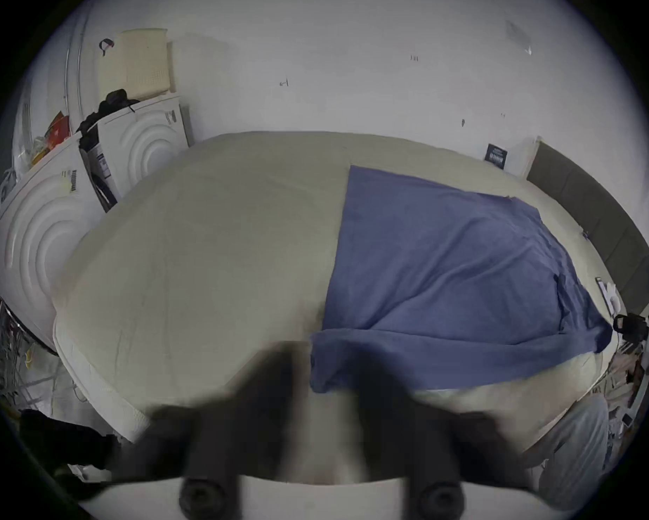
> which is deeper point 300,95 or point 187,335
It's point 300,95.
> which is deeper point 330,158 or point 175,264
It's point 330,158.
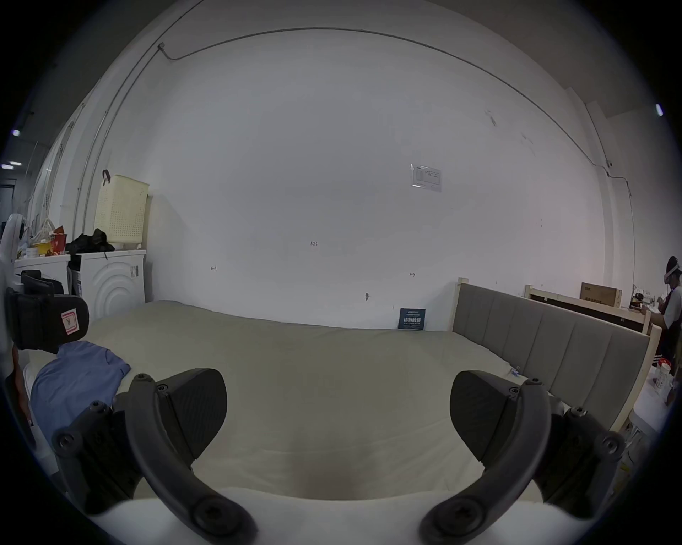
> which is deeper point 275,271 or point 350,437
It's point 275,271.
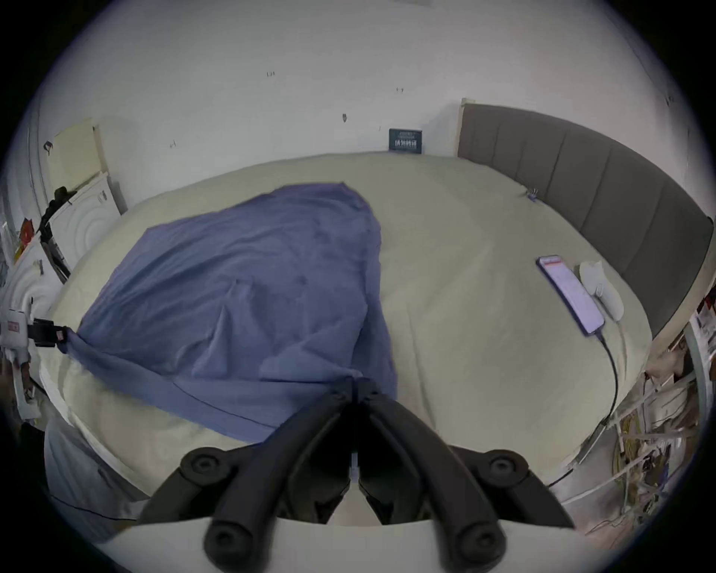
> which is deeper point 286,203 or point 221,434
It's point 286,203.
